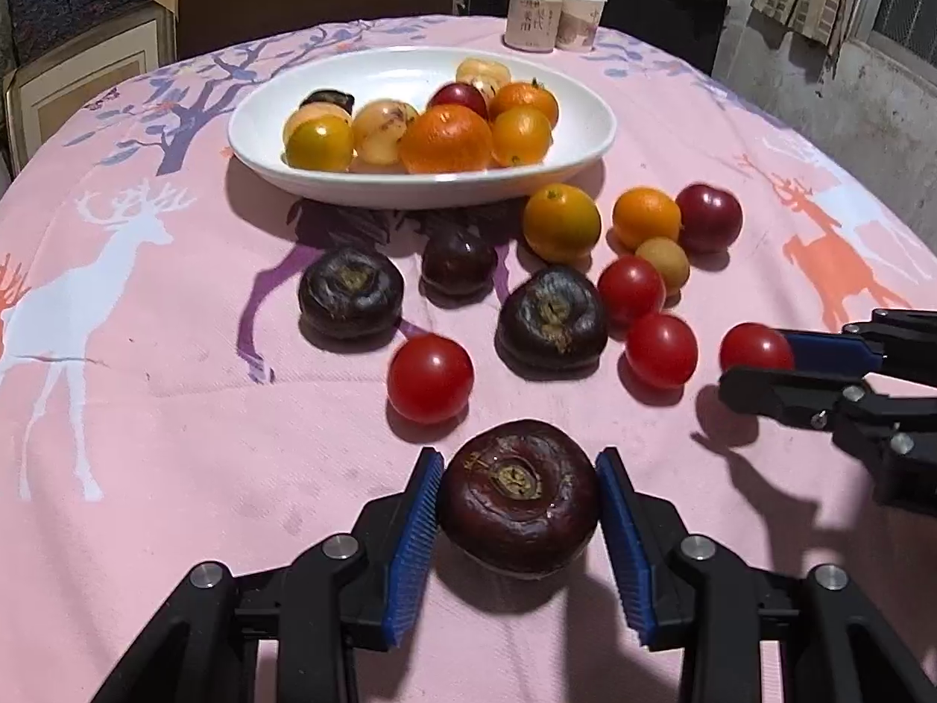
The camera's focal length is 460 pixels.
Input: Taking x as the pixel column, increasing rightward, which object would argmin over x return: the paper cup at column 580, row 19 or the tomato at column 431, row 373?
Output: the tomato
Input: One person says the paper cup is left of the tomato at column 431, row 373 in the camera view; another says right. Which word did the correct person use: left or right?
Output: right
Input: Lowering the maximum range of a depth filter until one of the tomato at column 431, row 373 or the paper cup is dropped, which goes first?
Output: the paper cup
